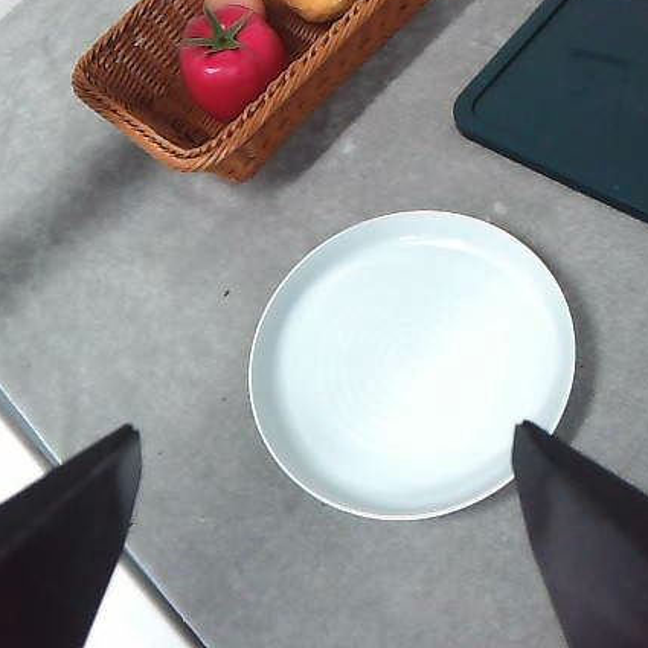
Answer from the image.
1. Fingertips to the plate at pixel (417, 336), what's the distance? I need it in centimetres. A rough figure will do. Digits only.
28
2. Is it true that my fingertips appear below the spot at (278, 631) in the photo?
no
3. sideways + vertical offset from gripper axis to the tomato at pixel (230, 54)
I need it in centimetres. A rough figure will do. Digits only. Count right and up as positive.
(-7, 5)
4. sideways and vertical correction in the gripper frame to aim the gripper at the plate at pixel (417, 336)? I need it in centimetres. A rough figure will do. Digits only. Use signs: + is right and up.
(5, -10)
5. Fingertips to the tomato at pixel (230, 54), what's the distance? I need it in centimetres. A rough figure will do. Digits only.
40
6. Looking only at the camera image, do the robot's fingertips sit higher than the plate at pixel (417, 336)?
no
